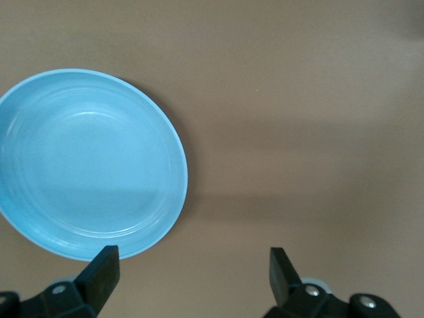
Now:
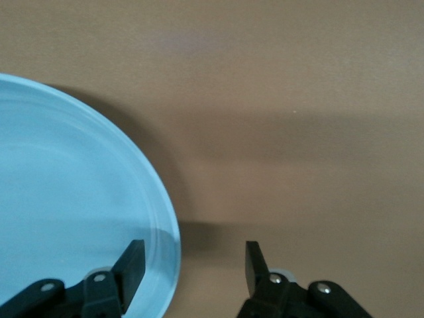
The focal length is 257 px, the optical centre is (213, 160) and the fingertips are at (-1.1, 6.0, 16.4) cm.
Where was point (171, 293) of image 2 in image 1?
[169, 229]
